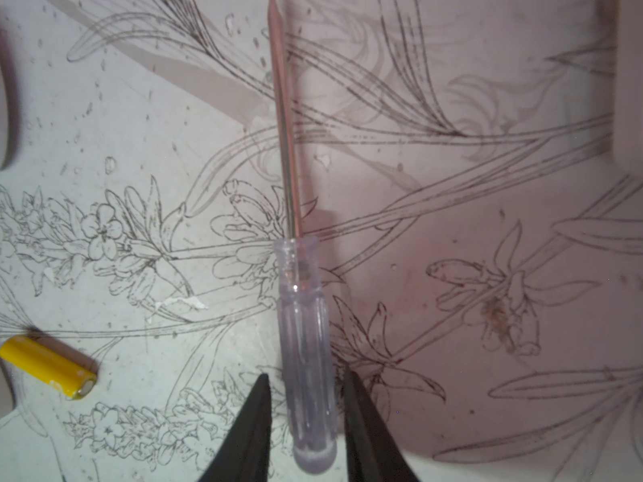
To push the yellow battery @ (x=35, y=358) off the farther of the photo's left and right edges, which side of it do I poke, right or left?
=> Left.
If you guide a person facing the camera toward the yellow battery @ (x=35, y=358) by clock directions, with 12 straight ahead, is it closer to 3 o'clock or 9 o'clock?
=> 3 o'clock.
